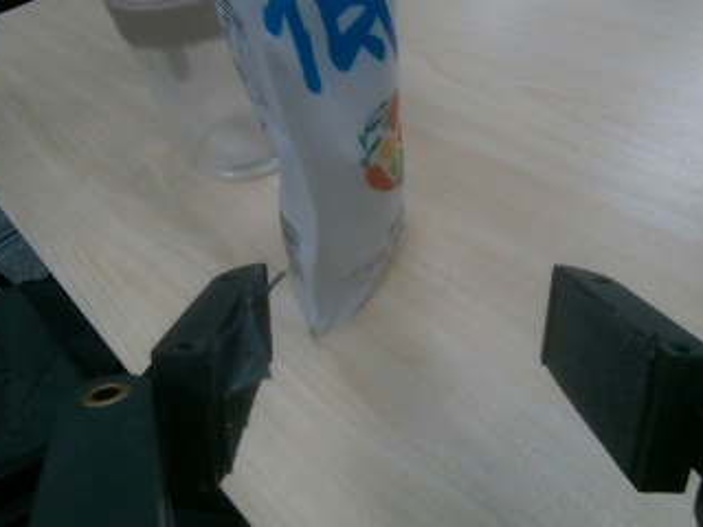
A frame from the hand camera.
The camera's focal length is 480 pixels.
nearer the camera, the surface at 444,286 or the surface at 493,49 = surface at 444,286
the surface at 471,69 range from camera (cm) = 29.8
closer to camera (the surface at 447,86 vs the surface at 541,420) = surface at 541,420
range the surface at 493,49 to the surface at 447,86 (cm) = 5.2
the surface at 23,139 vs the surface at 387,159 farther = surface at 23,139
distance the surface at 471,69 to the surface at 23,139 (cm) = 30.4
